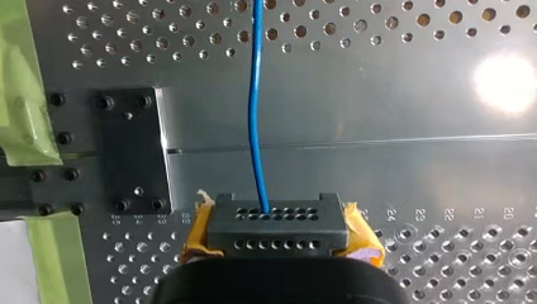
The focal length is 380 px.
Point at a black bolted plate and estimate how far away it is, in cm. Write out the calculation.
Pixel: (133, 152)
Endpoints: (121, 88), (140, 214)
Apparent span = √((140 − 121)² + (214 − 88)²) = 127 px
True span ≈ 9.8 cm
Distance from the camera = focal length × true span ÷ apparent span = 380 × 9.8 ÷ 127 = 29.3 cm
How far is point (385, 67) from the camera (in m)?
0.259
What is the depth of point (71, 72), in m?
0.291
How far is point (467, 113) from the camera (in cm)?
25.9
